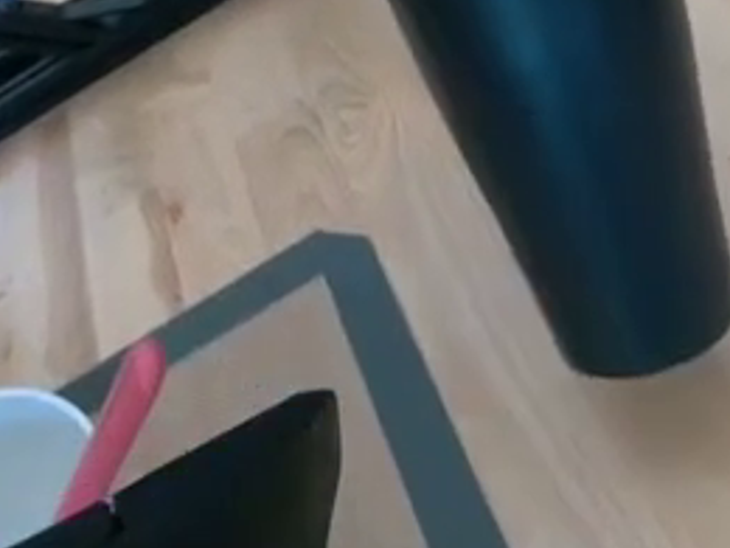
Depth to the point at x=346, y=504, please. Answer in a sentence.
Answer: The camera sees the point at x=346, y=504 at a depth of 33.8 centimeters.
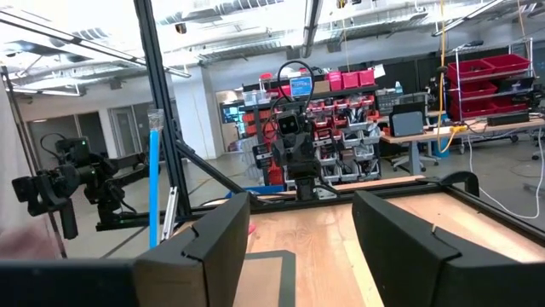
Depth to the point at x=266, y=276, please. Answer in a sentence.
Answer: The camera sees the point at x=266, y=276 at a depth of 47.4 centimeters.
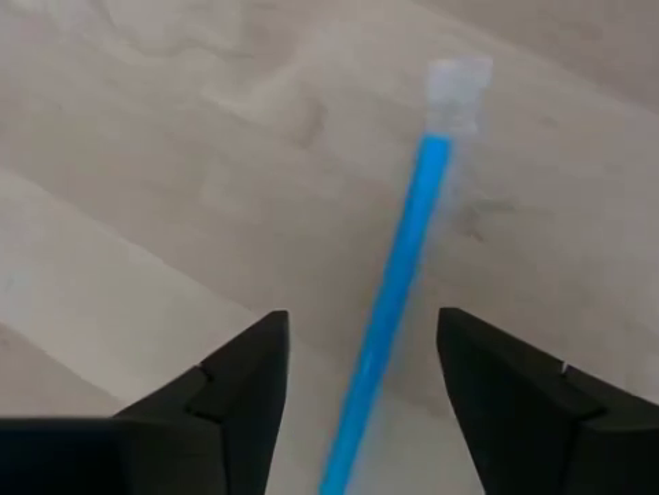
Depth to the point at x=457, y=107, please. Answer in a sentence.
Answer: The camera sees the point at x=457, y=107 at a depth of 12.0 centimeters.
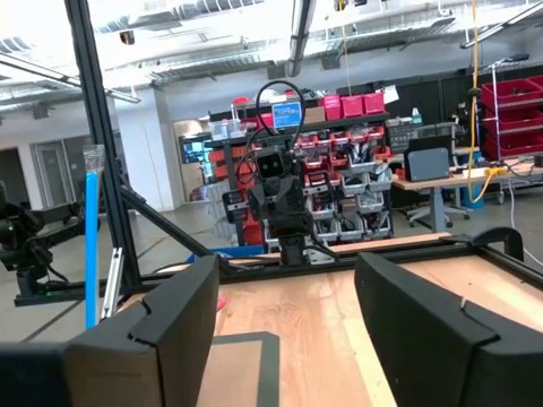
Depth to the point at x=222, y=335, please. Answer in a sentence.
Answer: The camera sees the point at x=222, y=335 at a depth of 55.8 centimeters.
